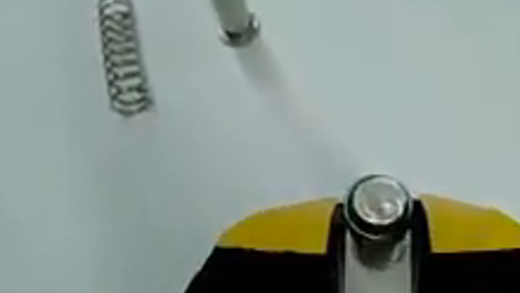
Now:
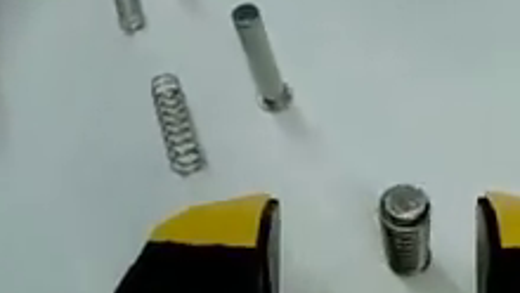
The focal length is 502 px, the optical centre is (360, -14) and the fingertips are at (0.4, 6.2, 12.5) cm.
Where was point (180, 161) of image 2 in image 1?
[122, 98]
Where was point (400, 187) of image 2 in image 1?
[374, 181]
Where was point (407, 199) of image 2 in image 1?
[382, 199]
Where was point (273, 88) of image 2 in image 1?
[236, 18]
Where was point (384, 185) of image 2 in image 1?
[354, 168]
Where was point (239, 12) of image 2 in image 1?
out of view
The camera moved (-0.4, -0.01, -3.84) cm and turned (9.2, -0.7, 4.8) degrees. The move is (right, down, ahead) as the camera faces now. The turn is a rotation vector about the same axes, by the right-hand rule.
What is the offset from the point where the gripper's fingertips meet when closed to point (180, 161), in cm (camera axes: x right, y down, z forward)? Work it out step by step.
In image 1: (122, 98)
Lens distortion: too large to triangulate
Depth ≈ 20.9 cm
Right of the camera ≈ -8.2 cm
Down from the camera ≈ 8.0 cm
From the fingertips = (right, down, depth) − fingertips = (-8.2, 8.0, 20.9) − (0.4, 6.2, 12.5) = (-8.6, 1.8, 8.4) cm
Would the fingertips close on that exact spot? no
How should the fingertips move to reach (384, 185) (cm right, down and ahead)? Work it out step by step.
In image 1: (354, 168)
Lens distortion: too large to triangulate
Depth ≈ 19.6 cm
Right of the camera ≈ 1.0 cm
Down from the camera ≈ 8.2 cm
From the fingertips = (right, down, depth) − fingertips = (1.0, 8.2, 19.6) − (0.4, 6.2, 12.5) = (0.6, 2.0, 7.1) cm
Would the fingertips close on that exact spot? no
